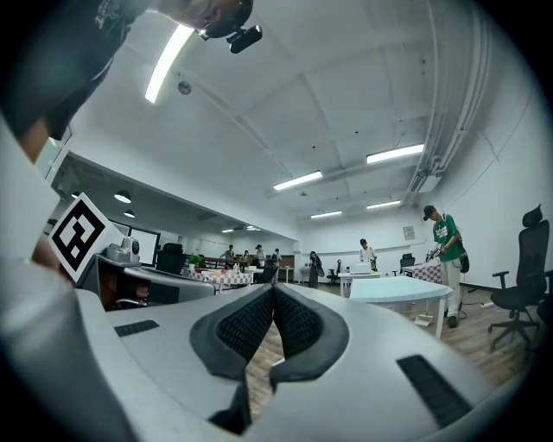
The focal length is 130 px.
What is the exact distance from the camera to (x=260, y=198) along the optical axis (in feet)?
15.085

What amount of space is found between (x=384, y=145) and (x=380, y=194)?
7.491 feet

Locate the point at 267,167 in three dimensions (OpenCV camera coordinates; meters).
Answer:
(-0.204, -1.541, 3.693)

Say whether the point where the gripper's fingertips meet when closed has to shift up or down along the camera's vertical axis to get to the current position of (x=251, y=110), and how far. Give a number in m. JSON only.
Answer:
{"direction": "up", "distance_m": 2.293}

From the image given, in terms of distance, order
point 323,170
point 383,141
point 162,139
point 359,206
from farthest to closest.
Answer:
1. point 359,206
2. point 323,170
3. point 383,141
4. point 162,139

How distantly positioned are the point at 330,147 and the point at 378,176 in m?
2.017

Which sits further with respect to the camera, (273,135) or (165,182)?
(273,135)

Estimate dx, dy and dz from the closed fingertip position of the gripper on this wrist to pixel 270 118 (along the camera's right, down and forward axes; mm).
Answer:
(-84, -2191, 2262)

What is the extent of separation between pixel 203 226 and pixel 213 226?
54.1cm

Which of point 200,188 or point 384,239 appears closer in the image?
point 200,188

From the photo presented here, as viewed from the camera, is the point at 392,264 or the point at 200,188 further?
the point at 392,264

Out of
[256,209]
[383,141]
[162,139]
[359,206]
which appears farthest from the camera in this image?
[359,206]

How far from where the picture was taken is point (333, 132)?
2.492 m

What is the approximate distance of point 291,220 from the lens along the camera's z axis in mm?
6215

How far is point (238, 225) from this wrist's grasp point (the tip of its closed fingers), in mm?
6305

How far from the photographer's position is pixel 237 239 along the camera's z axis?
654.8cm

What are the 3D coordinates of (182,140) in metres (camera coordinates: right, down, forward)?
(-2.208, -1.905, 2.477)

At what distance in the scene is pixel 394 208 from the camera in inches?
176.29

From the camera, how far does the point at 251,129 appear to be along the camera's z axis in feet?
8.550

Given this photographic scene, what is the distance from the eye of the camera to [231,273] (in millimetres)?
2193

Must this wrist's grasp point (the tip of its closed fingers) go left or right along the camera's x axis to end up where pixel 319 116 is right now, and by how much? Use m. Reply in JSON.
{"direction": "right", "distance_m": 0.944}

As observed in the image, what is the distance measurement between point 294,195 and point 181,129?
410.6 centimetres

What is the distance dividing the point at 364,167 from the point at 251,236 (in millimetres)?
5574

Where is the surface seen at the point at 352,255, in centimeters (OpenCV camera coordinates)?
(343.3, 163.4, 514.2)

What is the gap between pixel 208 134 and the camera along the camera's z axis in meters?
2.617

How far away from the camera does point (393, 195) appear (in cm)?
386.3

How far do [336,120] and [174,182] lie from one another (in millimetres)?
3665
